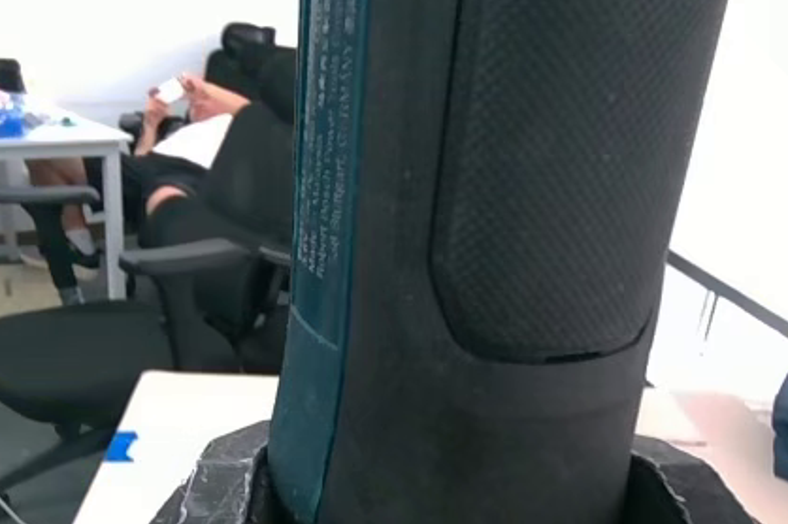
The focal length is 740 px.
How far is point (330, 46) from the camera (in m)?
0.061
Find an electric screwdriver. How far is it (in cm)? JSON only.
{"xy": [506, 65], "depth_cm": 5.5}
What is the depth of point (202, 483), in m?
0.074
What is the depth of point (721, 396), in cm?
70.7
